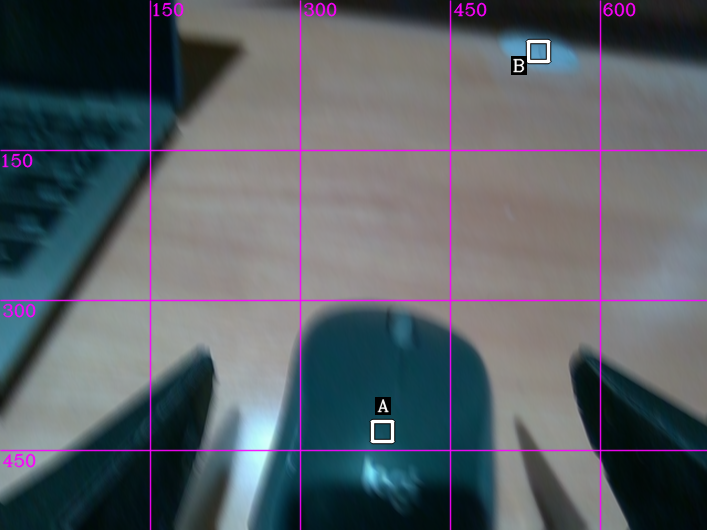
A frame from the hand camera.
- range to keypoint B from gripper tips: 41cm
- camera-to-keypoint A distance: 10cm
